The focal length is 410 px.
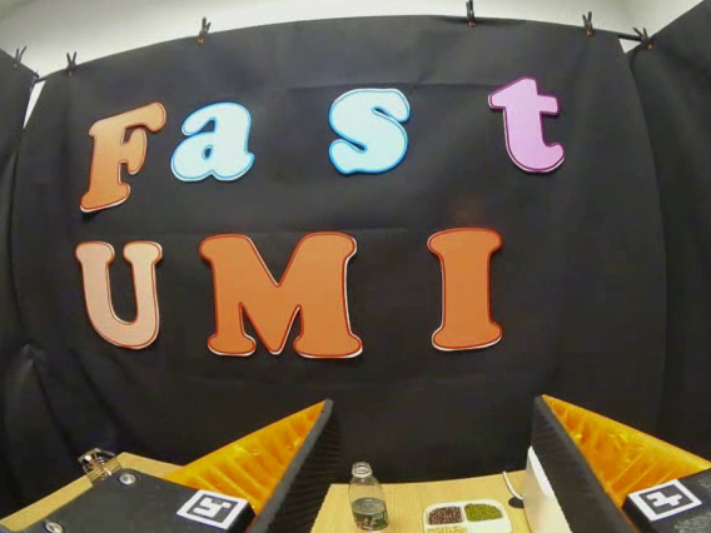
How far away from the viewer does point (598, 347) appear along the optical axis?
2.704ft

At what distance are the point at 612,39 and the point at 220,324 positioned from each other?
4.746 ft

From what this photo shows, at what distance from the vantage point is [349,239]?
898 millimetres

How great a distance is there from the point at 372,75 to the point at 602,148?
2.130 ft

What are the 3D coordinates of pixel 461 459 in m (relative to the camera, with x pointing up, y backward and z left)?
(-0.545, -0.857, -0.233)

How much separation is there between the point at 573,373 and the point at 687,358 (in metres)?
0.297

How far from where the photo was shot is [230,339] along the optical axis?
35.39 inches

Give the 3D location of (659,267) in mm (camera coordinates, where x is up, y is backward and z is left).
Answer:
(-20, -797, -751)

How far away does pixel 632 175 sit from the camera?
0.830 metres

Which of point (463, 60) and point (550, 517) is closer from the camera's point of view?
point (550, 517)

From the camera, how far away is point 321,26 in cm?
98.0

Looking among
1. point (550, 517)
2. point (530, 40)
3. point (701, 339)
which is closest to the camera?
point (550, 517)

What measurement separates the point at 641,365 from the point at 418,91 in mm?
981

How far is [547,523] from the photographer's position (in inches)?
17.46

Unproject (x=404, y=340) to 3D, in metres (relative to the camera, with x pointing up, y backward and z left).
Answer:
(-0.190, -0.883, -0.106)

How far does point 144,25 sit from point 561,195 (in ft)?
7.873

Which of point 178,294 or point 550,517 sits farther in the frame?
point 178,294

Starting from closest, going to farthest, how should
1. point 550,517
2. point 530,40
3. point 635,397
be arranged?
1. point 550,517
2. point 635,397
3. point 530,40

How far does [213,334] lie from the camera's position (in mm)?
907

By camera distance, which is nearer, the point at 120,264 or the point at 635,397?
the point at 635,397

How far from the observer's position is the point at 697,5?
0.542 metres

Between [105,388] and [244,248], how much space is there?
631 mm

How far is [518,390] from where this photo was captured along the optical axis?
2.813ft
